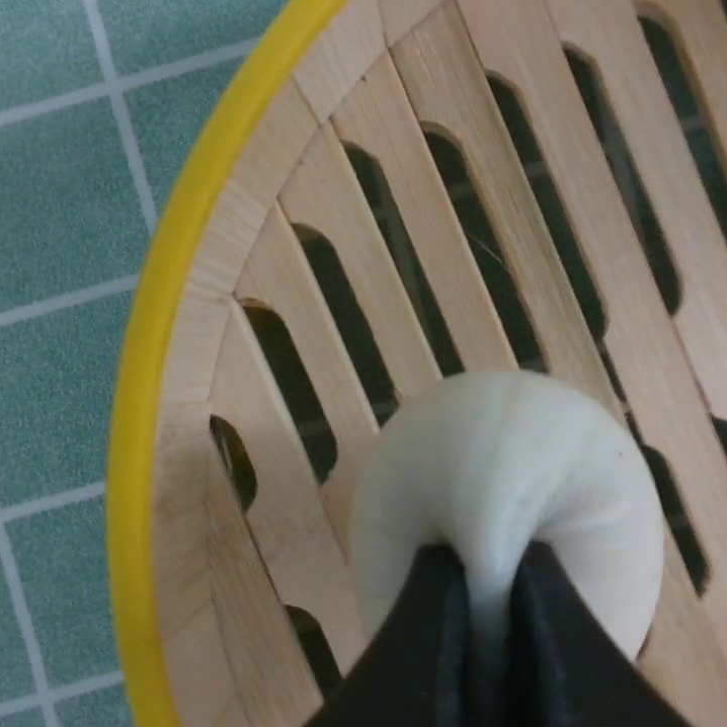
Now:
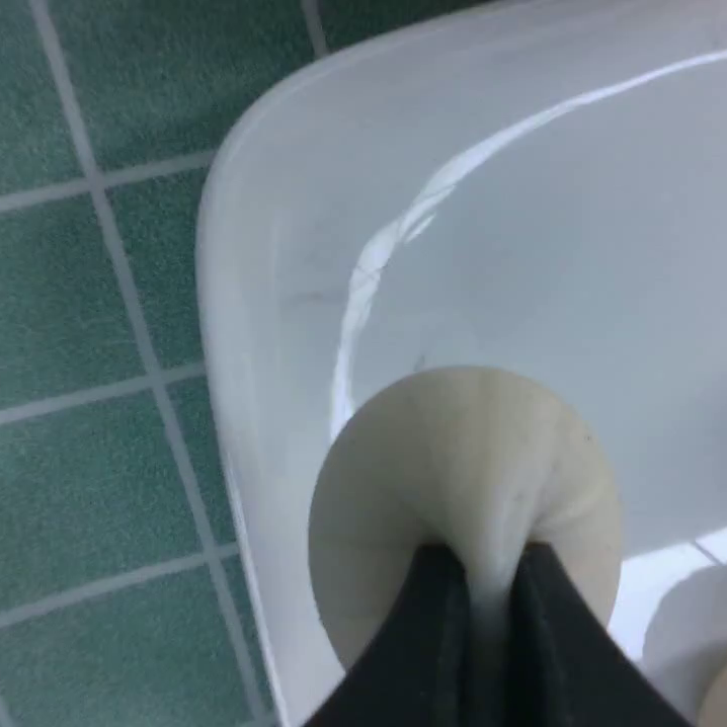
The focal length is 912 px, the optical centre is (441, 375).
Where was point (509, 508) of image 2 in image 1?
moved
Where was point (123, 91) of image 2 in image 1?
out of view
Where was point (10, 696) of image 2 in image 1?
out of view
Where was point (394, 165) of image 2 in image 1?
out of view
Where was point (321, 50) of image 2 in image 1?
out of view
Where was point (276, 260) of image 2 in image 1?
out of view
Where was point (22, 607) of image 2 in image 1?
out of view
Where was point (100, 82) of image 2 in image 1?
out of view
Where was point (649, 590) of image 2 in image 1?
out of view
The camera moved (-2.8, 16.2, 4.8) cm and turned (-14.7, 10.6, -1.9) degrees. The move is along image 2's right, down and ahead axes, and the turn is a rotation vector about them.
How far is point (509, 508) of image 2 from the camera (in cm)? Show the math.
Same point in image 1: it moved, so can't triangulate
Depth ≈ 11.3 cm
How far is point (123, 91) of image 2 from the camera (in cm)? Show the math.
Same point in image 1: out of view, so can't triangulate
Depth ≈ 17.7 cm
